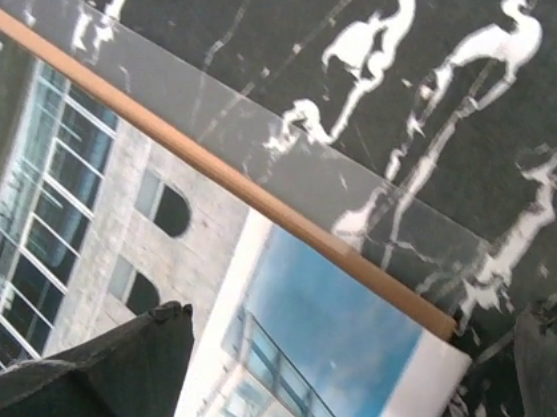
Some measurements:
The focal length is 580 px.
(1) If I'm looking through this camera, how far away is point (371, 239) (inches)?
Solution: around 7.0 in
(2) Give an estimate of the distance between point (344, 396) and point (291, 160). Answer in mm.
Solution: around 80 mm
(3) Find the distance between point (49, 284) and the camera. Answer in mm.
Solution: around 268 mm
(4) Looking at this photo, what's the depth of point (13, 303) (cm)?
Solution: around 28.3 cm
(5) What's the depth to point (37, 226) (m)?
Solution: around 0.275 m
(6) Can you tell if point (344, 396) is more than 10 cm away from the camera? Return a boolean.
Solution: true
